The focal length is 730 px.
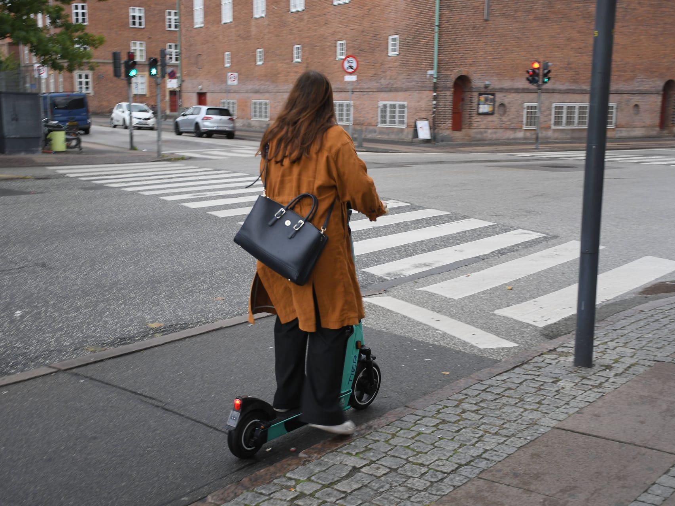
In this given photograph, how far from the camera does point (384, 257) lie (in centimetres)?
925

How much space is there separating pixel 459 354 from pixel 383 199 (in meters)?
8.42

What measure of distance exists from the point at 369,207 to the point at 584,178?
2.03m

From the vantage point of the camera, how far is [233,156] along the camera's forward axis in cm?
2440

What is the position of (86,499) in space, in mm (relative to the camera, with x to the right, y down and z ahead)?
(-1190, 1166, 3447)

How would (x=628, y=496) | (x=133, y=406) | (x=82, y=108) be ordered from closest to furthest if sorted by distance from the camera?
(x=628, y=496) < (x=133, y=406) < (x=82, y=108)

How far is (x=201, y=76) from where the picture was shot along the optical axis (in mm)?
52187

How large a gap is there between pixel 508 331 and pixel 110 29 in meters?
61.5

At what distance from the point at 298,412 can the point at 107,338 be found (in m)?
2.63

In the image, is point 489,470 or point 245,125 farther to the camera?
point 245,125

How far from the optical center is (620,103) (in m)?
39.8

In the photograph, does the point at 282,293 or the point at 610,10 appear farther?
the point at 610,10

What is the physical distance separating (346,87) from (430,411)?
3501 centimetres

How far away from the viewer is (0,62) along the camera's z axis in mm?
21422

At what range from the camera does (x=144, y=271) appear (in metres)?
8.28

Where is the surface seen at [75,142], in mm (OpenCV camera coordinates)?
(-8885, -3759, 24697)

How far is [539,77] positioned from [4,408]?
30.0 metres

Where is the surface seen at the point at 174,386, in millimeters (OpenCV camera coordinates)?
(-1099, 896, 4902)

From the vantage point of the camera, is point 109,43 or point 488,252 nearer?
point 488,252

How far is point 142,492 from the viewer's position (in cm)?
353

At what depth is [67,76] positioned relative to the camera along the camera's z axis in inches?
2364

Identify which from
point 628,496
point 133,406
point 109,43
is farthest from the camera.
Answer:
point 109,43

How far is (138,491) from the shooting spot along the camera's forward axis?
3530 mm
